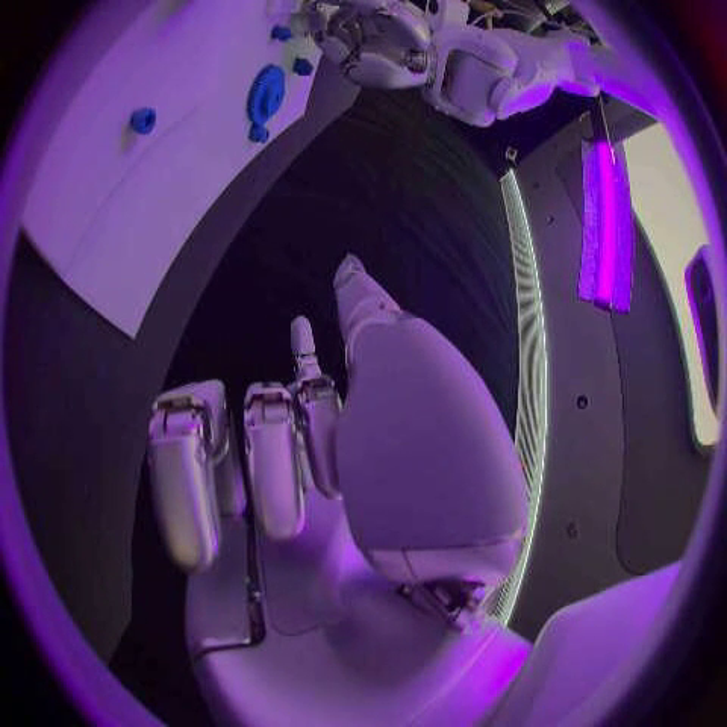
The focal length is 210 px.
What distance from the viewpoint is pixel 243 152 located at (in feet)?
0.608

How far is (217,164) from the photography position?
6.07 inches
